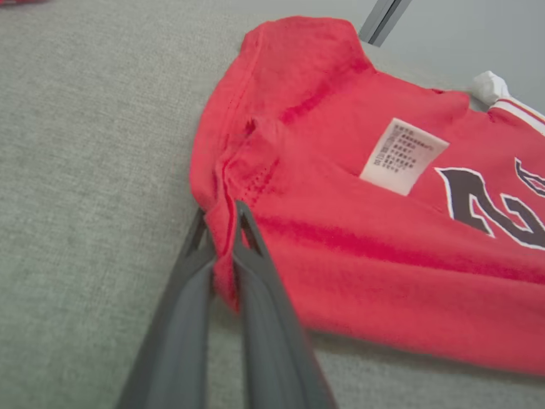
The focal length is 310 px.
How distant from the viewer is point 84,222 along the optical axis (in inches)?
4.35

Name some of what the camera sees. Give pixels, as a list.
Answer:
- garment (394, 256)

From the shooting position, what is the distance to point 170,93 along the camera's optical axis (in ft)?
0.550

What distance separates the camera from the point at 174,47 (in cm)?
20.0

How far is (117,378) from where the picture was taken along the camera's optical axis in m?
0.092

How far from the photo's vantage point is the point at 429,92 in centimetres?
26.6

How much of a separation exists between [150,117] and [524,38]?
0.825m

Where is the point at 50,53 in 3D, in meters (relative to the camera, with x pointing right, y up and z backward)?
(-0.126, 0.087, -0.153)

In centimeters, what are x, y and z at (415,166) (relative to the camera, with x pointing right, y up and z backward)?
(6.9, 1.9, -15.8)

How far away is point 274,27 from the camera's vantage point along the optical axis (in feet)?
0.749

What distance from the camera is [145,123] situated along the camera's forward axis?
148 millimetres

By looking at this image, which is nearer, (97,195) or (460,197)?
(97,195)

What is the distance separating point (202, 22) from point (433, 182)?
211mm

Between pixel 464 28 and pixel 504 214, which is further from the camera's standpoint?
pixel 464 28

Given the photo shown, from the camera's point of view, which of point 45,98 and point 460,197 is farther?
point 460,197

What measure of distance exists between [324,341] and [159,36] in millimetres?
213

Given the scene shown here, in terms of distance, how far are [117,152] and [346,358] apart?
13.1 centimetres

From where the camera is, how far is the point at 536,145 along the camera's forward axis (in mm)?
281
